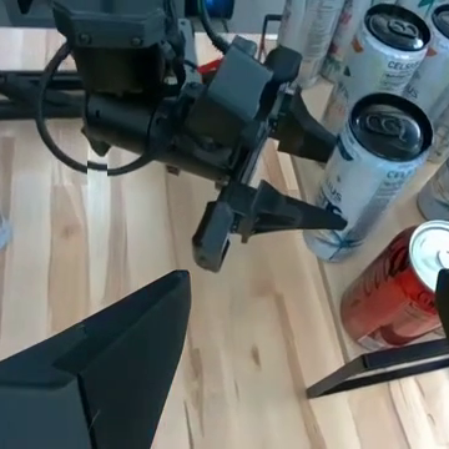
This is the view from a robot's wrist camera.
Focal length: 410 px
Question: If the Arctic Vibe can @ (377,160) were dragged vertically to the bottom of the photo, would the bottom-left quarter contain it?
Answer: no

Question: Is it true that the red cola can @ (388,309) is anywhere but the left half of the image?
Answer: yes

